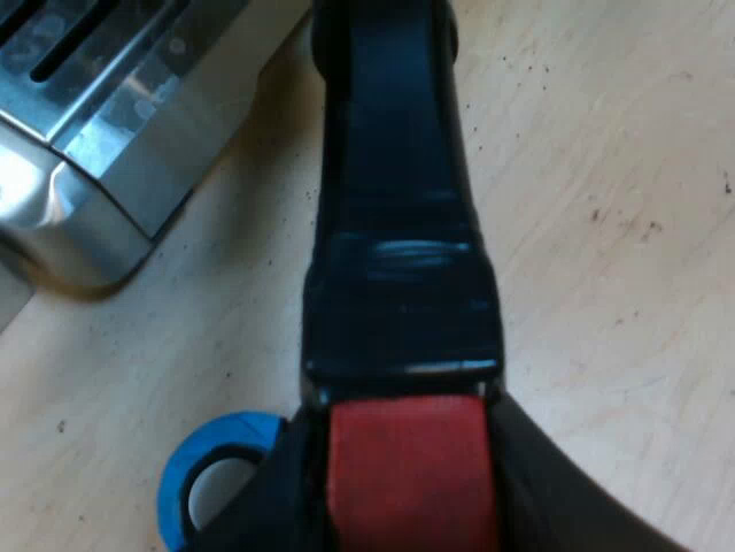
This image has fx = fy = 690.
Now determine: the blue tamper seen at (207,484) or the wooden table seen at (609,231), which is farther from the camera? the wooden table
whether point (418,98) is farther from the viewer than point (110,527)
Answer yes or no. no
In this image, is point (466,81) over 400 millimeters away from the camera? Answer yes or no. no
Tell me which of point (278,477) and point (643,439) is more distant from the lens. point (643,439)
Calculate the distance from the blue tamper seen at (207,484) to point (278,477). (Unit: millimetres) 127 millimeters
